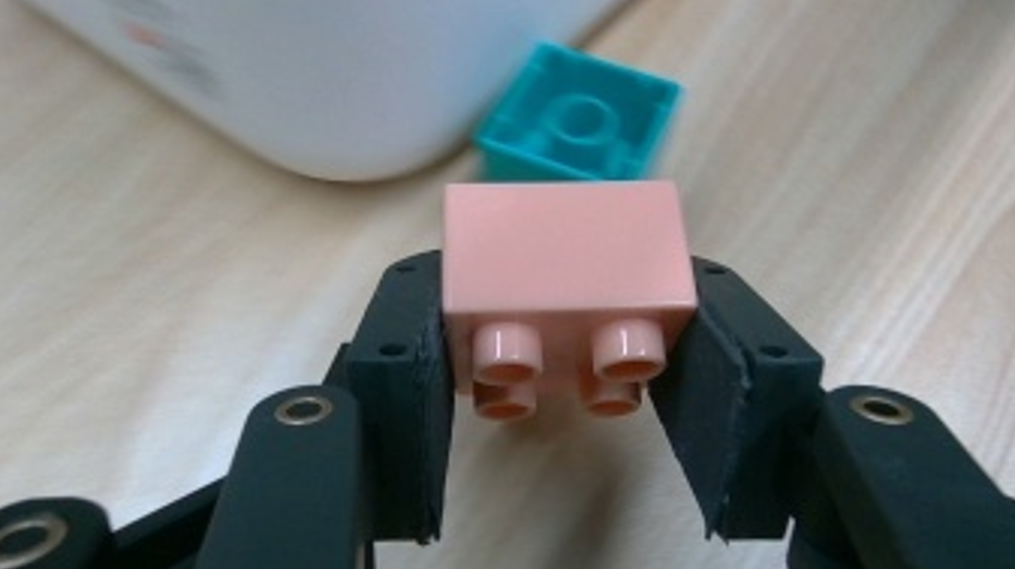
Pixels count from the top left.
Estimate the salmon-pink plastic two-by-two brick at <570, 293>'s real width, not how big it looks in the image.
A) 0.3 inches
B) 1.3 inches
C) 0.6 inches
B) 1.3 inches
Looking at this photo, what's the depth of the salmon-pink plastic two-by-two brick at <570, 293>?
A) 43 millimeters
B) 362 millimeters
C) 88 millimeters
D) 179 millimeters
C) 88 millimeters
